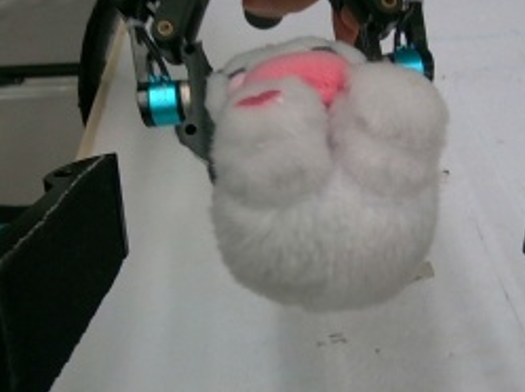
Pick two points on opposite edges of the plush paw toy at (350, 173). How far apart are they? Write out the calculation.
Actual size: about 4.3 cm
Edges: (216, 173), (437, 173)
Size in pixels = 437 - 216 = 221 px
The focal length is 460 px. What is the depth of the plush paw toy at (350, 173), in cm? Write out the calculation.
Depth = focal length * actual size / size in pixels = 460 * 4.3 / 221 = 9.0 cm
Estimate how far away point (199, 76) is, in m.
0.147
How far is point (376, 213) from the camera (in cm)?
8.5
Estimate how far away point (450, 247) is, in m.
0.282
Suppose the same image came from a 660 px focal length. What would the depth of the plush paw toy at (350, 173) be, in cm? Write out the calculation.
Depth = focal length * actual size / size in pixels = 660 * 4.3 / 221 = 12.8 cm
